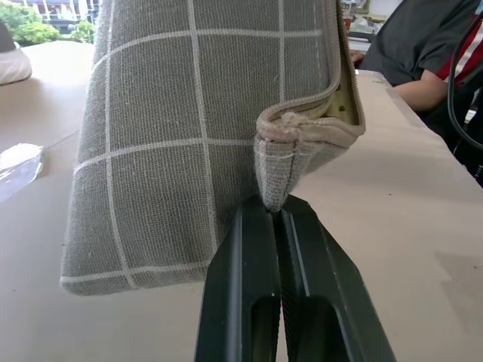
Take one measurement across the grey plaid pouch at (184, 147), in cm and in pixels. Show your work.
Physical size ~ 8.7 cm
Edge pixels: (79, 147), (347, 147)
Size in the image = 347 - 79 = 268 px
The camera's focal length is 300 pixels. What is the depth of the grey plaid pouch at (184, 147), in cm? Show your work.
Distance = focal length * physical size / size in the image = 300 * 8.7 / 268 = 9.7 cm
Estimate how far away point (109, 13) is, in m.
0.102
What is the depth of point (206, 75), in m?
0.095
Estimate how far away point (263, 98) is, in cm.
9.7
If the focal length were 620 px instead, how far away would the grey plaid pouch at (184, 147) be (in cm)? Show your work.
Distance = focal length * physical size / size in the image = 620 * 8.7 / 268 = 20.1 cm
